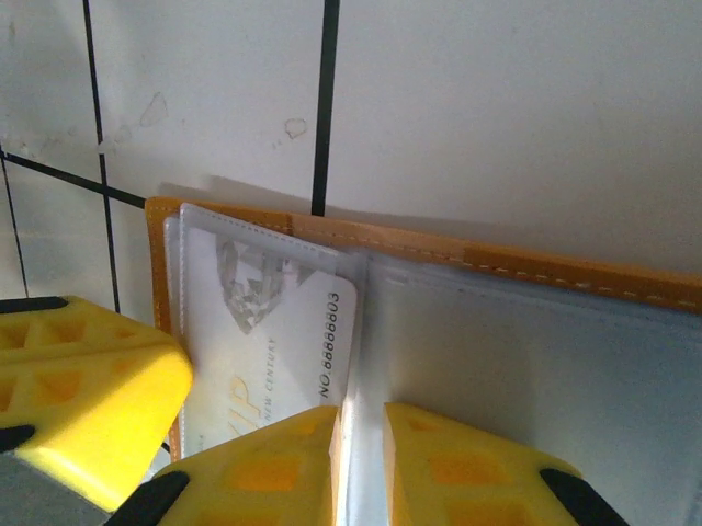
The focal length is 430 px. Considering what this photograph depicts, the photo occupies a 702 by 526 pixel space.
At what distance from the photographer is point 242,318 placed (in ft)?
0.353

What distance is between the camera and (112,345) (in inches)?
4.41

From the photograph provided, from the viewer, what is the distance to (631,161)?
0.062 m

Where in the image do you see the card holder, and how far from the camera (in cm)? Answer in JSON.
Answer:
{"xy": [527, 267], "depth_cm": 7.2}

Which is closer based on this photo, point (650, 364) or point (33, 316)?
point (650, 364)

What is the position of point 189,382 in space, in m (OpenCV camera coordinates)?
(-0.046, 0.033, 0.122)

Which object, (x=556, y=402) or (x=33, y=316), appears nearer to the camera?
(x=556, y=402)

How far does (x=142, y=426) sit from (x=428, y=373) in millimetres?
74

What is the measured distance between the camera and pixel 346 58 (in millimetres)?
85

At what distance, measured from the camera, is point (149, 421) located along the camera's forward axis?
0.111 meters

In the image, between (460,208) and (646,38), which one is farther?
(460,208)

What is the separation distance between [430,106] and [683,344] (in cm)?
5.4

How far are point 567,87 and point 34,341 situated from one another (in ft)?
0.433

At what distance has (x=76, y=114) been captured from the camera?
0.155 m

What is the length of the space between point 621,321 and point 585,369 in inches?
0.40

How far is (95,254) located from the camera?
172 millimetres

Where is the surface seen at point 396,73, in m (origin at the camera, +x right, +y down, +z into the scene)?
(0.008, -0.036, 0.080)

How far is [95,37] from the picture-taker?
13.6 cm
